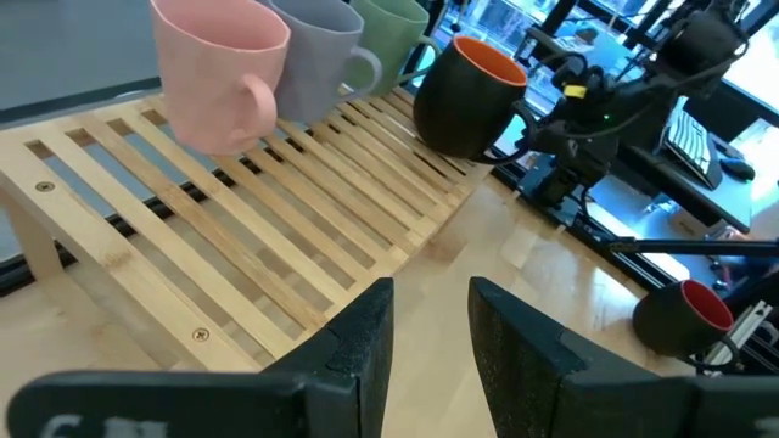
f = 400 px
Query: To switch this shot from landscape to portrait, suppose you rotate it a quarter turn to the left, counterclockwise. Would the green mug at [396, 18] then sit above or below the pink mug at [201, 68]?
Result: above
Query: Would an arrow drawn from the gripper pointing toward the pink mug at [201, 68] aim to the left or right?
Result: left
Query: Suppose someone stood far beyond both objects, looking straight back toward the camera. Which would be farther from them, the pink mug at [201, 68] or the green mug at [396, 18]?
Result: the pink mug
